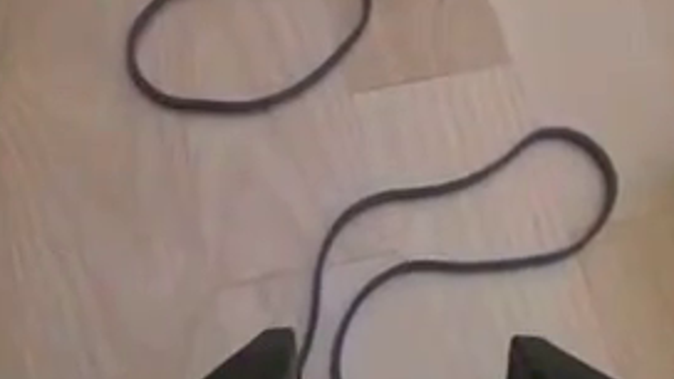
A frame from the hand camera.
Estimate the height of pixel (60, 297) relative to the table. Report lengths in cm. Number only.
0.0

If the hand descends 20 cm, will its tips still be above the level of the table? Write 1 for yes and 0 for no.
0

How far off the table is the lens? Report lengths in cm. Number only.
19.5

